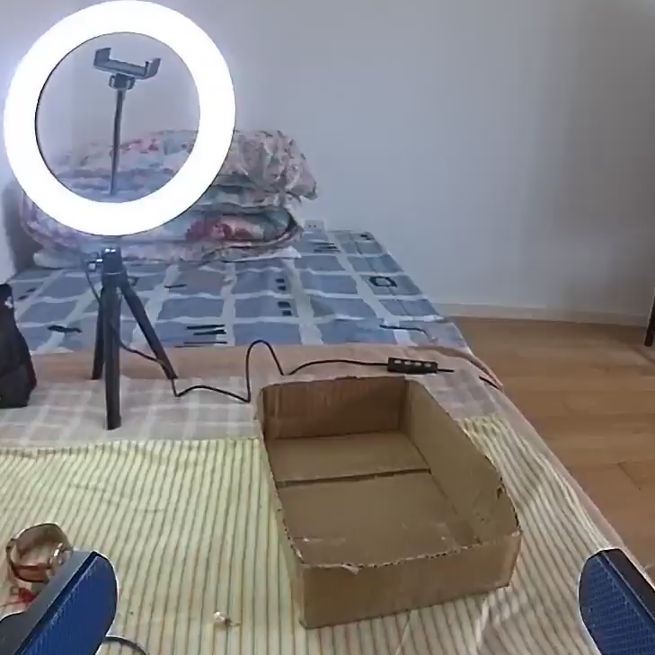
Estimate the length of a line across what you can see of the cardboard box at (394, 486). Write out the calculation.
Actual span ≈ 18.4 cm
Opposite edges: (281, 509), (494, 467)
Apparent span = √((494 − 281)² + (509 − 467)²) = 217 px
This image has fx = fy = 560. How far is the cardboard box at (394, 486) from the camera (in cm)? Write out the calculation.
Distance from the camera = focal length × actual span ÷ apparent span = 560 × 18.4 ÷ 217 = 47.5 cm
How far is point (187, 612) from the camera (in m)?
0.363
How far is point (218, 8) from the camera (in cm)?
141.2
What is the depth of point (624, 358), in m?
1.768
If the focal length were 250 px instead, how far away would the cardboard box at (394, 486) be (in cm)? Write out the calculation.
Distance from the camera = focal length × actual span ÷ apparent span = 250 × 18.4 ÷ 217 = 21.2 cm
